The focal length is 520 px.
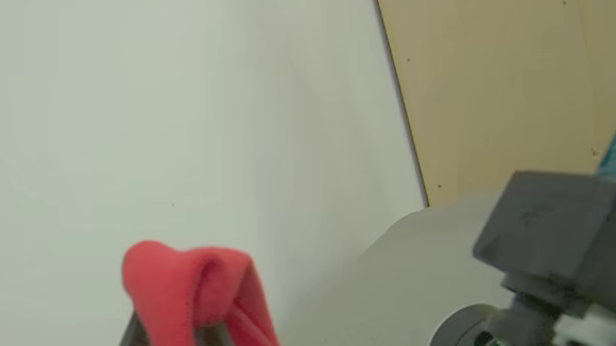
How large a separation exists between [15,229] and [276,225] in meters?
0.645

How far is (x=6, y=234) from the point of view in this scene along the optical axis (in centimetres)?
70.5

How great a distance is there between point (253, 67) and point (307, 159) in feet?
0.896

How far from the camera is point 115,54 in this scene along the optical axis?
0.939m

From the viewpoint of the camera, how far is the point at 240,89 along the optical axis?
1221 millimetres

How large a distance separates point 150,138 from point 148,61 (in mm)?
153

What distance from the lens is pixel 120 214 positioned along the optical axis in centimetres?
89.3

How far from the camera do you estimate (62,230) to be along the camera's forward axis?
2.582 ft

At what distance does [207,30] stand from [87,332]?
700 mm

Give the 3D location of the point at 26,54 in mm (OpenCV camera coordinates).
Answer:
(-444, -195, 785)

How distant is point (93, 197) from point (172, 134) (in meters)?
0.231

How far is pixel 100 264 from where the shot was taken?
0.837 m

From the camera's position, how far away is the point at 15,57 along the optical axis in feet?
2.519

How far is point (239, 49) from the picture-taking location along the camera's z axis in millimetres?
1252

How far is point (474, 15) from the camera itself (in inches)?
56.00

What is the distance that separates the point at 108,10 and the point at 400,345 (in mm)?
752

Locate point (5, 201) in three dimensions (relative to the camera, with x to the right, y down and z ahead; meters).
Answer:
(-0.450, 0.037, 0.714)

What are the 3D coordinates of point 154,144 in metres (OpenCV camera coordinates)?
(-0.291, -0.057, 0.984)
